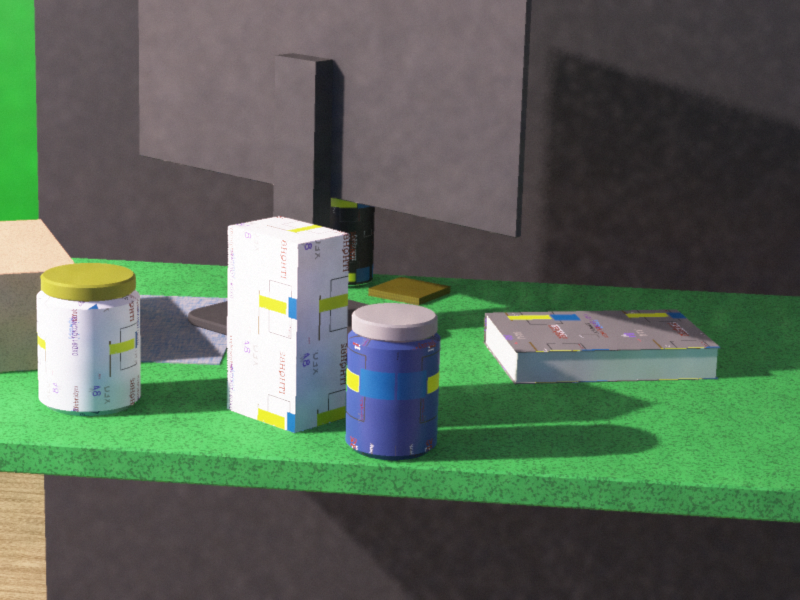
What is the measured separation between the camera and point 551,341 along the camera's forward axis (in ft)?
6.020

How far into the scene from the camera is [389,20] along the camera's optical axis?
181.7 centimetres

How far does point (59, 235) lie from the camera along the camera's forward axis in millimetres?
2442

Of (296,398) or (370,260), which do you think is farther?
(370,260)

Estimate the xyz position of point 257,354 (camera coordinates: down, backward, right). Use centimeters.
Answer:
(4.7, -166.7, -12.4)

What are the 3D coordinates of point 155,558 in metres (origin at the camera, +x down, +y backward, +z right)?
(0.344, -2.545, -0.325)

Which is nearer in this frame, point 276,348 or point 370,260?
point 276,348

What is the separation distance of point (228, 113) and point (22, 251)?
274 millimetres

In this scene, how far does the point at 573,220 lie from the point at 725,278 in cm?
20.1

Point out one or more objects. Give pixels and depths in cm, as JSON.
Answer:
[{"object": "monitor", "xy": [343, 105], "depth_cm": 187.6}, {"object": "tile", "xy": [409, 291], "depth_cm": 209.2}]

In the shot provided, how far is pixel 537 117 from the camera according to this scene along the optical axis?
92.18 inches

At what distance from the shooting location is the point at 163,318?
1.984m

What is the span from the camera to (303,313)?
1.629 meters

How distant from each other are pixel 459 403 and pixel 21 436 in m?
0.395

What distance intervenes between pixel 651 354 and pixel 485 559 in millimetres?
744

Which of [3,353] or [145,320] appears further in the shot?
[145,320]

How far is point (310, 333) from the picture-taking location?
5.381ft

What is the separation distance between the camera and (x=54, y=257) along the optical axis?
1.830 metres
